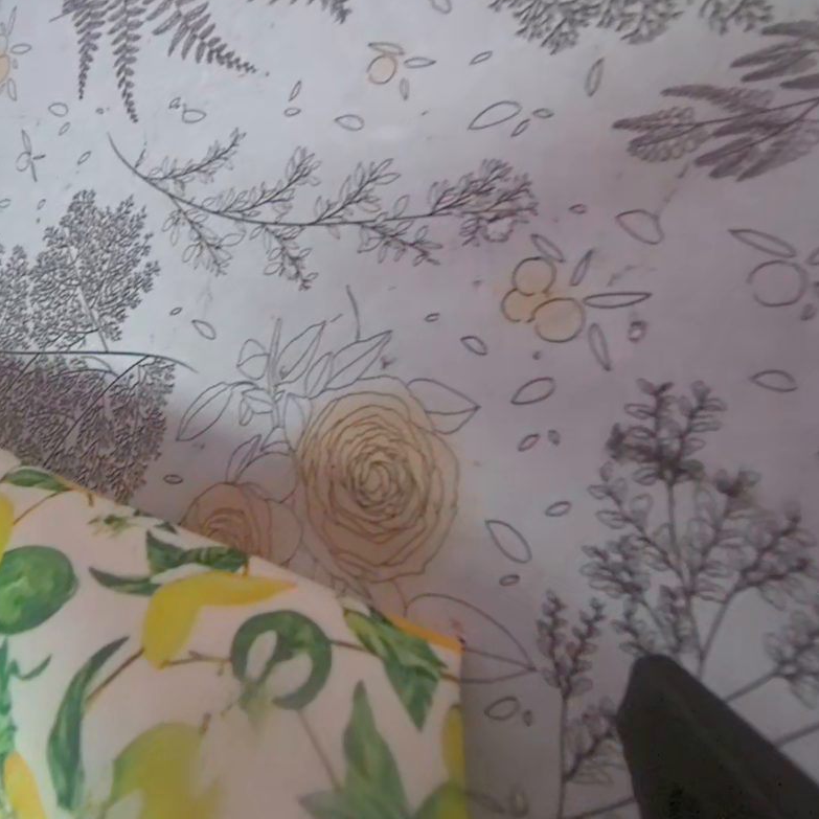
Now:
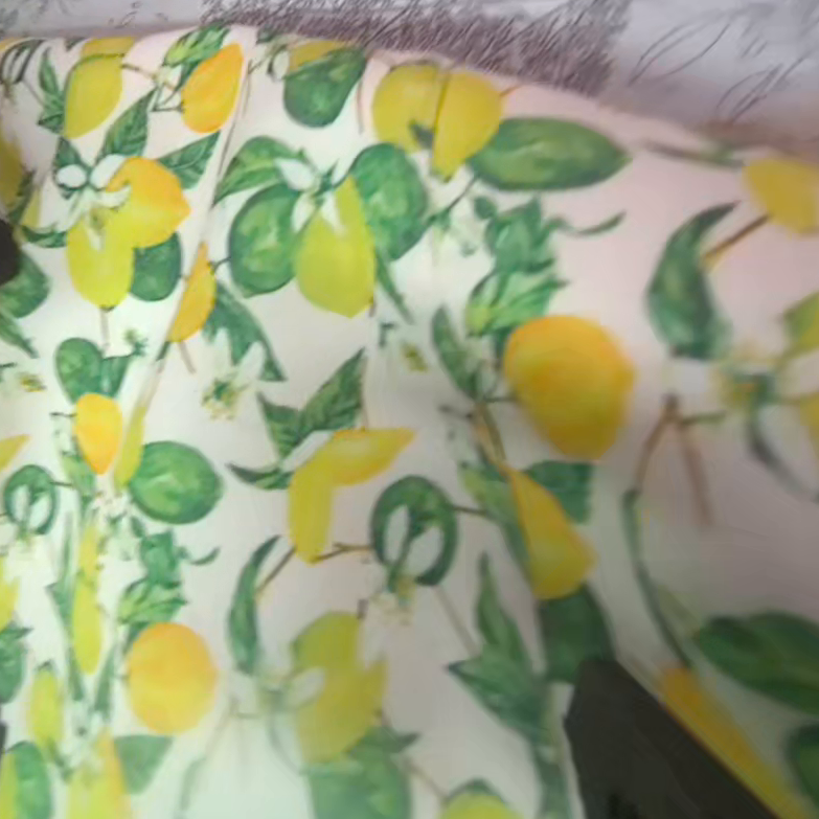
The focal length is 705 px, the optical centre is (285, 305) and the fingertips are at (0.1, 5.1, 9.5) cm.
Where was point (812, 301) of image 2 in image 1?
[135, 744]
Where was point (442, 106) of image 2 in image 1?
out of view
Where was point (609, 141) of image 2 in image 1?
[69, 570]
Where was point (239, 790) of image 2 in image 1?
out of view
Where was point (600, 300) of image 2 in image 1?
[29, 746]
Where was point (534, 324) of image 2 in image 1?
[11, 757]
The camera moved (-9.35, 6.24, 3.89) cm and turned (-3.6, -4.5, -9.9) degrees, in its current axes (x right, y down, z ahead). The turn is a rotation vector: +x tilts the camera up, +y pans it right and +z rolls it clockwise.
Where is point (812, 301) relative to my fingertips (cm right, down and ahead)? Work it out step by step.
Same point in image 1: (135, 744)
Lens distortion: small
Without the rotation = (135, 744) rotated by (3.6, 4.5, 9.9) degrees = (131, 653)
Shift in x = 131 - 812 = -681 px
Pixels from centre = 131 - 285 = -154 px
Depth = (focal length × move right - pixels from centre × move ahead) / shift = (705 × (-9.35) - (-154) × 3.89) / (-681) = (-6591.75 - (-599.06)) / (-681) = -5992.69 / (-681) = 8.8 cm
Right of the camera = (x - centre x) × depth / focal length = (812 - 285) × 8.8 / 705 = 6.6 cm
Down from the camera = (y - centre y) × depth / focal length = (301 - 305) × 8.8 / 705 = 0.0 cm
From the fingertips = (right, down, depth) - fingertips = (6.6, 0.0, 8.8) - (0.1, 5.1, 9.5) = (6.5, -5.1, -0.7) cm
Between the fingers? no
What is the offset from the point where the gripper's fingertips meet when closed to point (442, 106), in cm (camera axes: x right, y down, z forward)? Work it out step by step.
Same point in image 1: out of view, so can't triangulate
Estimated depth ≈ 12.9 cm
Right of the camera ≈ 2.9 cm
Down from the camera ≈ -3.4 cm
From the fingertips = (right, down, depth) - fingertips = (2.9, -3.4, 12.9) - (0.1, 5.1, 9.5) = (2.8, -8.5, 3.4) cm
Between the fingers? no
